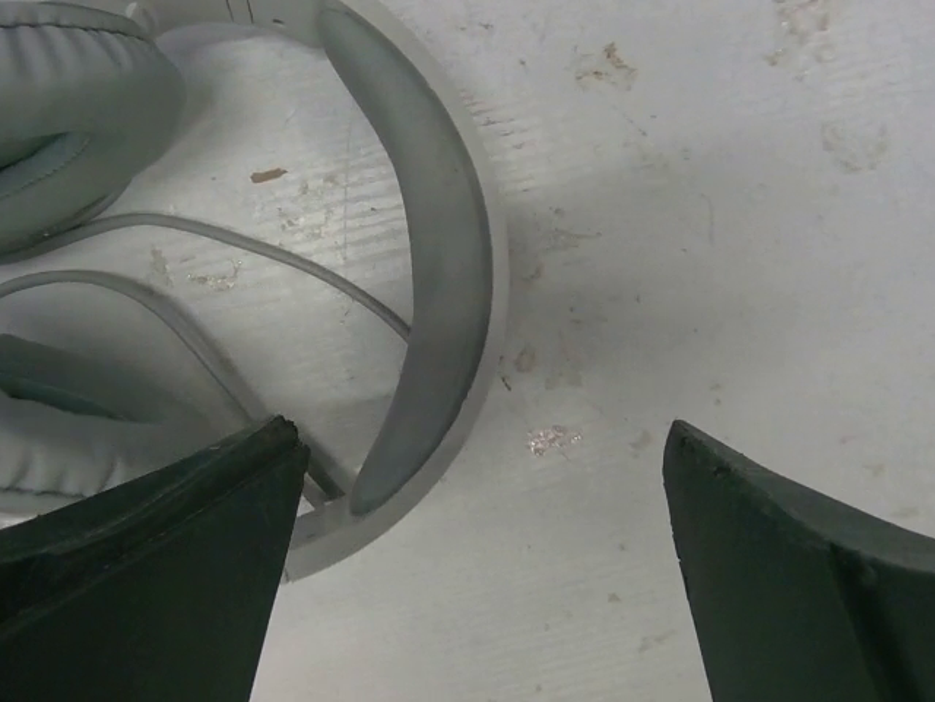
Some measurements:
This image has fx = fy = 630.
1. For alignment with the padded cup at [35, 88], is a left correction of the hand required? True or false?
True.
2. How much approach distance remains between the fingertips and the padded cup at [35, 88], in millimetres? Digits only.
58
